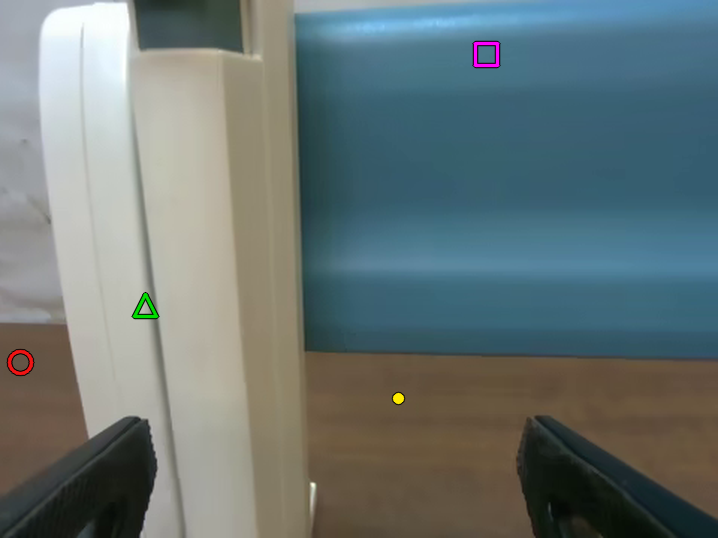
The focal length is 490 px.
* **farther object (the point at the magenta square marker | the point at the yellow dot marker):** the point at the yellow dot marker
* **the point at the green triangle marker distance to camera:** 10.6 cm
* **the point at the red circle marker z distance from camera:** 43.6 cm
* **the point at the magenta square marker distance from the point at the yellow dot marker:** 32.0 cm
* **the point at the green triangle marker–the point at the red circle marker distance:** 43.2 cm
